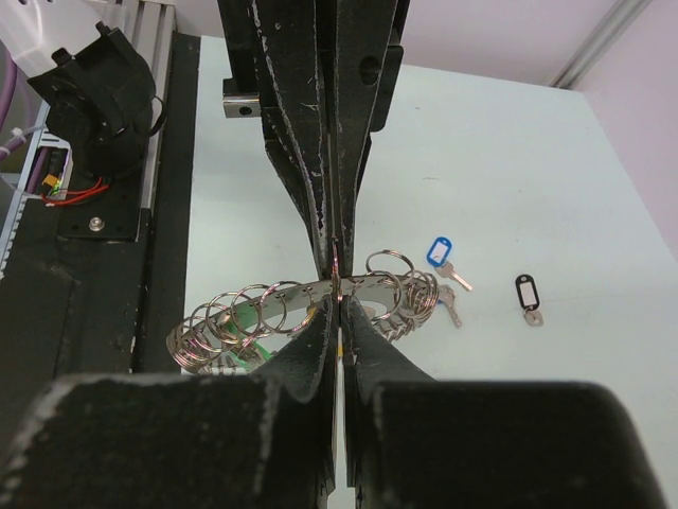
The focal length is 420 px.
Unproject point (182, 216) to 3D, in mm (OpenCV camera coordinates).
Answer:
(-180, -45, 462)

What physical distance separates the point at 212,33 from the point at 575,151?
2.069 ft

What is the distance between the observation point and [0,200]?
41.2 cm

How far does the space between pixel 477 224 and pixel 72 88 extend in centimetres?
47.0

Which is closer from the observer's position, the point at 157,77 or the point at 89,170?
the point at 89,170

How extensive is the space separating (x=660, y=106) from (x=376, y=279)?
28.41 inches

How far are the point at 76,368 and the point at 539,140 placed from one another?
2.333 feet

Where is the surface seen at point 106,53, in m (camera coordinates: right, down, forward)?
(-0.202, -0.173, 0.349)

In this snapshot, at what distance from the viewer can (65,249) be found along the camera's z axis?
0.403 m

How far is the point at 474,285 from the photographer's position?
509 mm

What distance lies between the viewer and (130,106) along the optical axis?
37.4cm

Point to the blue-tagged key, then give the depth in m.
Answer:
[440, 253], 0.514 m

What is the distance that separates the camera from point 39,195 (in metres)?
0.422

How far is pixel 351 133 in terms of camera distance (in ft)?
0.500

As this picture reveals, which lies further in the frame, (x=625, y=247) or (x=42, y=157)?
(x=625, y=247)

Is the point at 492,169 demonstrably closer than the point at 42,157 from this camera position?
No

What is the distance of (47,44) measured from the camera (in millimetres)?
314

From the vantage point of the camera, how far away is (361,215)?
0.518 m
